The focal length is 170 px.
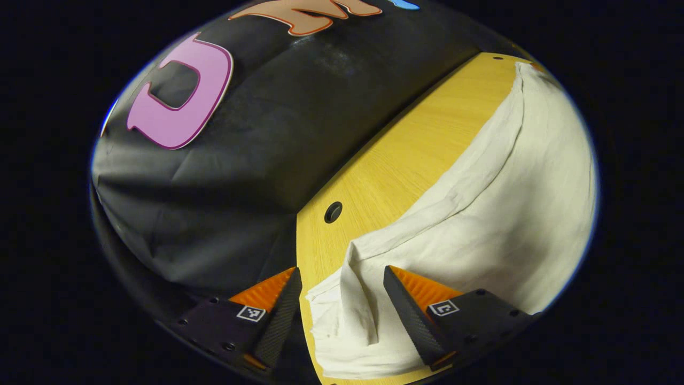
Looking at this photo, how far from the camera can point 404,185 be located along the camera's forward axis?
0.252m

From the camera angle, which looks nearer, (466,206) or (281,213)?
(466,206)

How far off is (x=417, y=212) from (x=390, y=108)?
330 millimetres

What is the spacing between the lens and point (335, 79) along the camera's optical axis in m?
0.276

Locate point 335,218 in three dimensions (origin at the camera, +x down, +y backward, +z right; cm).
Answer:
(5.4, -34.1, -1.2)

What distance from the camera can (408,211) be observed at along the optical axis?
0.200 metres

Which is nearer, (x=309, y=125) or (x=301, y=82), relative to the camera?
(x=301, y=82)

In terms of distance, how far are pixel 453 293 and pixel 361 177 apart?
0.307 meters

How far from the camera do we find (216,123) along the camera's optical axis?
0.238 metres

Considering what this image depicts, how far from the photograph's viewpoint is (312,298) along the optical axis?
9.05 inches

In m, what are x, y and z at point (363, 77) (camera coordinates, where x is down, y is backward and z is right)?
(-0.294, -0.290, 0.048)

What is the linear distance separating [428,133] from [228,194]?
44.8 centimetres

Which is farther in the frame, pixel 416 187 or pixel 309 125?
pixel 309 125

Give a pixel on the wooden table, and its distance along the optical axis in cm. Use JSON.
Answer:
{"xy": [405, 155], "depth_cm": 29.0}

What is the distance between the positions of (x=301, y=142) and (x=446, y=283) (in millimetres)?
364

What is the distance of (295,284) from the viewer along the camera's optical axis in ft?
0.387

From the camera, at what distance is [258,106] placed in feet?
0.841

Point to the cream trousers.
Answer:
(497, 214)

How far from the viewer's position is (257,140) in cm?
29.7
